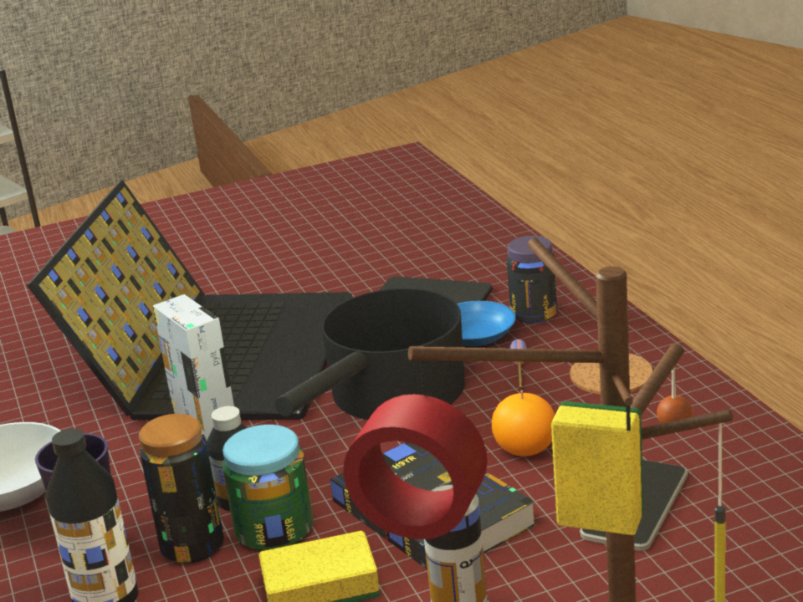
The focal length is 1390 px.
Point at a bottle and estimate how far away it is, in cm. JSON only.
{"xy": [89, 524], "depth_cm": 132.4}
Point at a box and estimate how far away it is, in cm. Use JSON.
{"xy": [193, 359], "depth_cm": 155.3}
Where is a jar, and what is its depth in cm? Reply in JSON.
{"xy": [530, 282], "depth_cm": 181.2}
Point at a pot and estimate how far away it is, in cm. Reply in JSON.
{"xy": [384, 369], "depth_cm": 162.1}
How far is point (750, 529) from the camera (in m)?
1.398
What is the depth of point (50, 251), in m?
2.232
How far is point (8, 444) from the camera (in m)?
1.645
